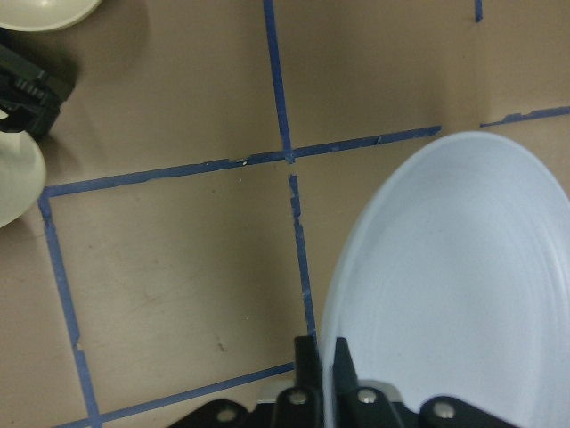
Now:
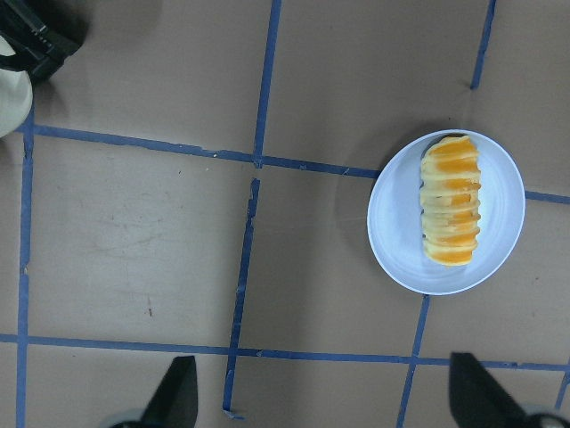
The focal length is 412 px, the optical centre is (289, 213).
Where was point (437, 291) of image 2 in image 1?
hidden
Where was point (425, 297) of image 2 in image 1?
hidden
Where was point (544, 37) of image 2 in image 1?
out of view
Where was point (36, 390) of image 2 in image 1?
out of view
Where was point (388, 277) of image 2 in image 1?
hidden
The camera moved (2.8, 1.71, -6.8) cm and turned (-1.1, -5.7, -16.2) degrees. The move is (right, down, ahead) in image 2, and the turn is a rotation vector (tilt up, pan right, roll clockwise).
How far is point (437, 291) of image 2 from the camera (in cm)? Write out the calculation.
In image 1: hidden, so can't triangulate
Depth ≈ 51.4 cm
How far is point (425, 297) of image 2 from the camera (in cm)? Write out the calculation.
In image 1: hidden, so can't triangulate
Depth ≈ 53.7 cm
